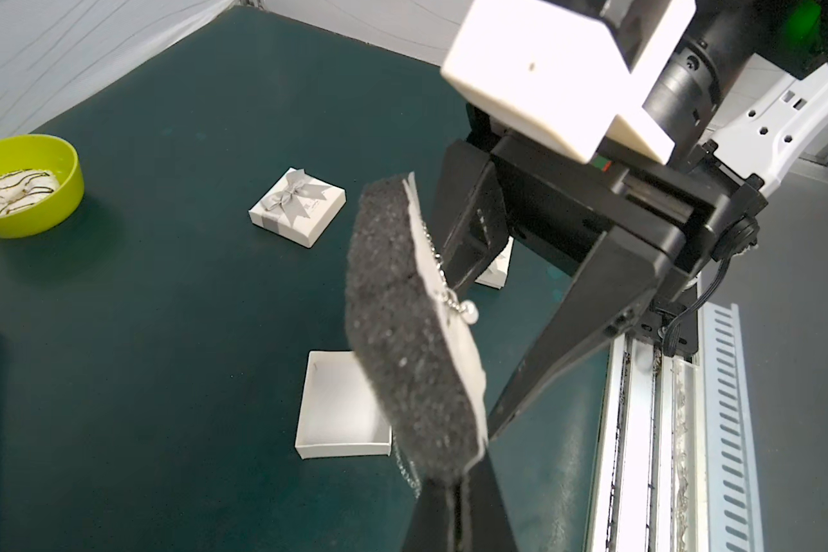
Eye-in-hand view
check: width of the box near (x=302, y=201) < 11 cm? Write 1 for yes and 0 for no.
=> 1
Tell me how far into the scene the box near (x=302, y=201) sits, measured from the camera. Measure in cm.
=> Depth: 48.4 cm.
